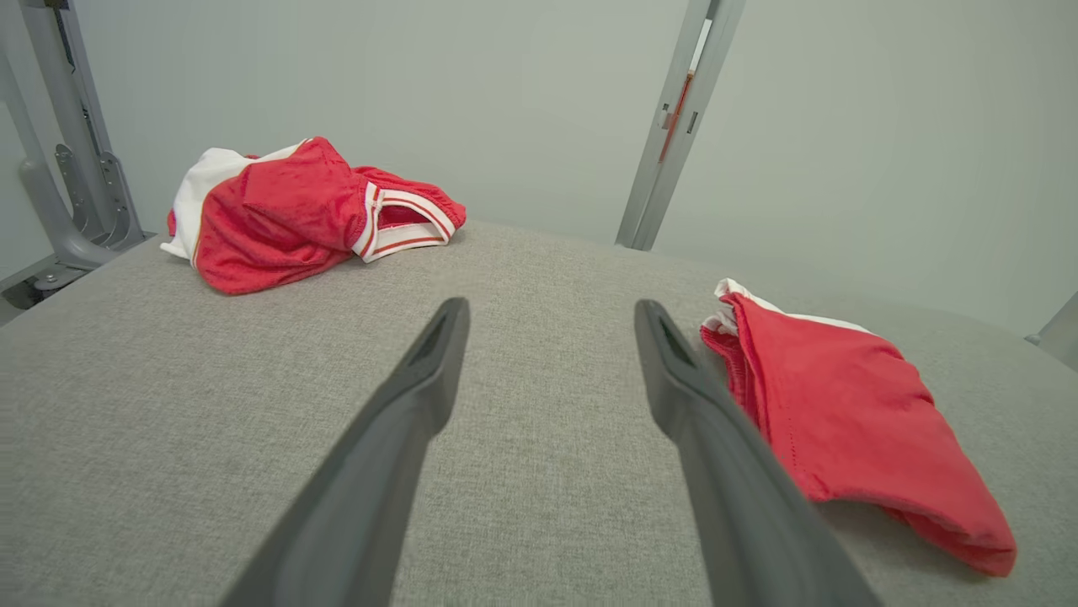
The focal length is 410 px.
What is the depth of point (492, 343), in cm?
28.4
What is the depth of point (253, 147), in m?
0.72
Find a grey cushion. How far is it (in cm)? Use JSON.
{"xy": [185, 390], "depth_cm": 21.5}
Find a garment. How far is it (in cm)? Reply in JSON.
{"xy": [286, 212], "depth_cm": 28.9}
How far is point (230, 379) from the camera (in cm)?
22.4
